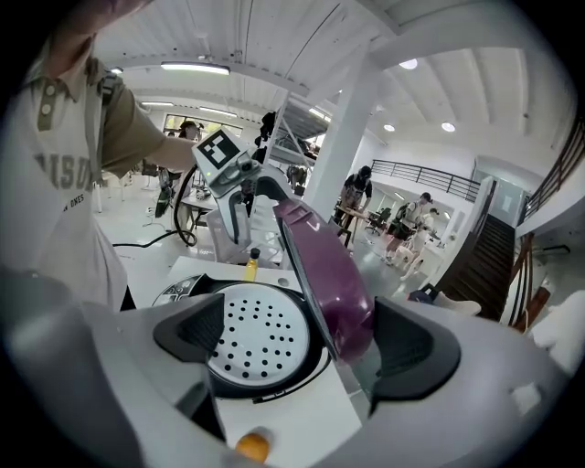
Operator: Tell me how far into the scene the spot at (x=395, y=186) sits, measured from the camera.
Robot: 5.47 m.
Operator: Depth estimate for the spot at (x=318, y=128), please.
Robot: 1.38 m.
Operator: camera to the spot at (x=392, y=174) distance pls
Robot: 5.57 m.
